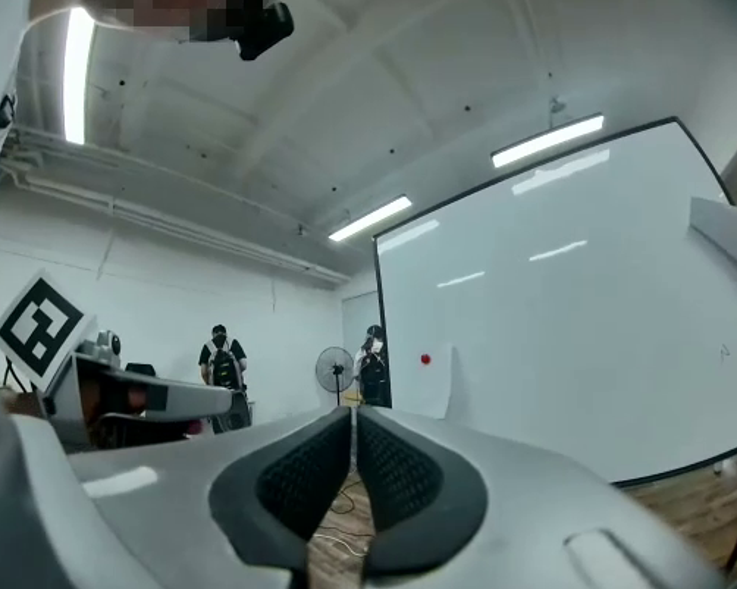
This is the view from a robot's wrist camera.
So which is further, the spot at pixel x=306, y=146 or the spot at pixel x=529, y=228?
spot at pixel x=306, y=146

how far is it the spot at pixel x=432, y=216 to the spot at pixel x=485, y=316
In cm, please. A rough figure will do.
37

The spot at pixel x=432, y=216: less than 100 cm from camera? Reply YES or NO.
YES

In this picture, how far from the camera is the spot at pixel x=291, y=428 in cm? A rough figure will do.
8

Tell me the distance from the viewpoint to the spot at pixel x=460, y=119. In cm, please. A rough figure will do.
222

